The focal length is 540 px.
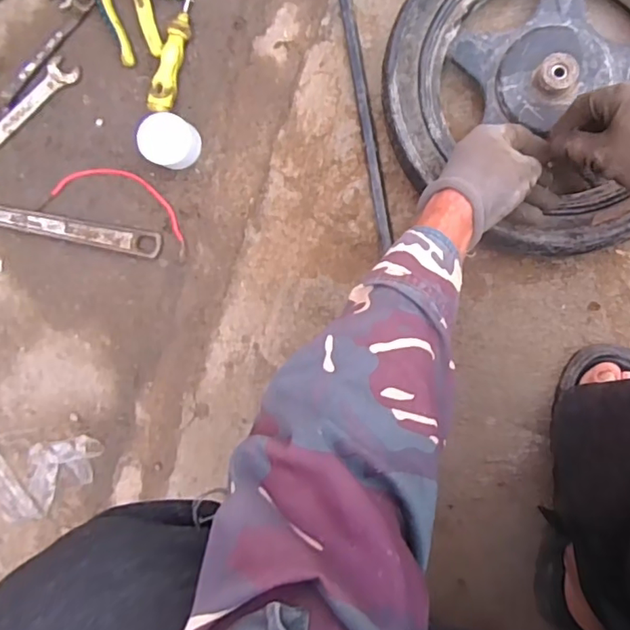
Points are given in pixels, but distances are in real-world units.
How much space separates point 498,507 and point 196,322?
39.5 cm

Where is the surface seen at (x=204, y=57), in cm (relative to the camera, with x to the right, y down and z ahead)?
(-12.8, -30.5, 62.8)

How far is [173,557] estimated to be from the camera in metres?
0.32

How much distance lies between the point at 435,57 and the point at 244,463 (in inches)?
16.43

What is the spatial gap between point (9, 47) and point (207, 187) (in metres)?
0.26

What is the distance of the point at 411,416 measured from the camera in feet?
1.05

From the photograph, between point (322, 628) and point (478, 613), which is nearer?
point (322, 628)

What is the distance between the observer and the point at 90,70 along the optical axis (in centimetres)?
63.2

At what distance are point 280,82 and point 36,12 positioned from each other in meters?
0.28

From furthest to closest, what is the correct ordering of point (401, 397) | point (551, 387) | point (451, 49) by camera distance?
point (551, 387) → point (451, 49) → point (401, 397)

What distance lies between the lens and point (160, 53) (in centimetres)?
61.5

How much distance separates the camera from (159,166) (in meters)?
0.65

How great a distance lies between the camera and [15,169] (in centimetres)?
65.7

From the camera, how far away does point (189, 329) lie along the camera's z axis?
2.206 ft

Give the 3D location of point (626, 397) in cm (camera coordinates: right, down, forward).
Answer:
(23.7, 6.2, 38.9)

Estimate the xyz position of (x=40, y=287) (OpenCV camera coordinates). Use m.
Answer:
(-0.303, -0.038, 0.673)

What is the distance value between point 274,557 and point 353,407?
87 millimetres

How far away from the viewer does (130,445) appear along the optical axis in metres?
0.70

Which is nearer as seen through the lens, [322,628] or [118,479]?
[322,628]

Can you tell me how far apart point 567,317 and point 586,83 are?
0.791 ft

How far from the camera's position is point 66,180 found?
659mm

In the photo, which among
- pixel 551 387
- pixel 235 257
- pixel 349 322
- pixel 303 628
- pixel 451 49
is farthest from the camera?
pixel 235 257

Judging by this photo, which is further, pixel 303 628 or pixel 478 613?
pixel 478 613
